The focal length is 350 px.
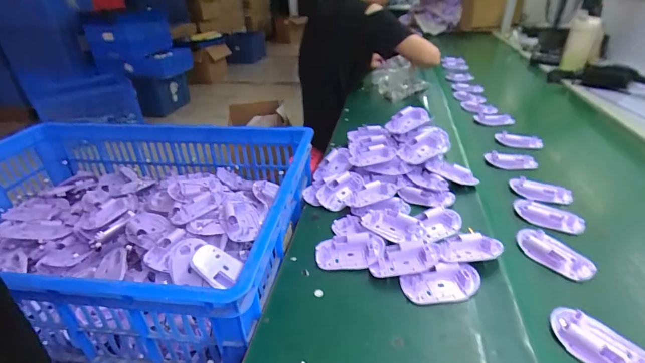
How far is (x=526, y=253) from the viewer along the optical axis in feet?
1.598

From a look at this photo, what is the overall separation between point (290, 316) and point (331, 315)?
0.051 meters

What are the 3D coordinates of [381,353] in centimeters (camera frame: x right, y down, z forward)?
(6.3, 18.2, 36.8)

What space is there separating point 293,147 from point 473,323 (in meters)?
0.482

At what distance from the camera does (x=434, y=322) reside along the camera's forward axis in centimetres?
39.9

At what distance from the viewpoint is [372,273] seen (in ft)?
1.506

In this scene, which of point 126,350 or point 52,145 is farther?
point 52,145

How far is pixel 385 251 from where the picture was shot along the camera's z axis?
1.582ft

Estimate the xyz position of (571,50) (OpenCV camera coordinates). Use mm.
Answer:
(789, -416, 1102)

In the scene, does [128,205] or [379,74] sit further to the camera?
[379,74]

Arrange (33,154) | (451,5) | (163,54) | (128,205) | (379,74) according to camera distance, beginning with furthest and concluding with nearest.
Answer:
1. (163,54)
2. (451,5)
3. (379,74)
4. (33,154)
5. (128,205)

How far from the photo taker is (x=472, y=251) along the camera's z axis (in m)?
0.463

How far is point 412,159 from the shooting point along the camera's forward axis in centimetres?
63.7

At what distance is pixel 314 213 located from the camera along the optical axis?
0.605m

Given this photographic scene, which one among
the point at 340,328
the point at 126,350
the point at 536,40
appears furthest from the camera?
the point at 536,40

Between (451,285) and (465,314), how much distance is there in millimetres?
40

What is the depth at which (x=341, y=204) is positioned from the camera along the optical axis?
592mm

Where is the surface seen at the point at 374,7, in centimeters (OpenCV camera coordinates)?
(13.6, -45.0, 90.1)

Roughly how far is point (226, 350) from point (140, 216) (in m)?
0.304

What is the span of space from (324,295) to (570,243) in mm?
360

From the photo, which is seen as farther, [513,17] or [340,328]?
[513,17]

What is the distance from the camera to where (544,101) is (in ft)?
3.762

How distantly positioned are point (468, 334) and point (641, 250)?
305 millimetres
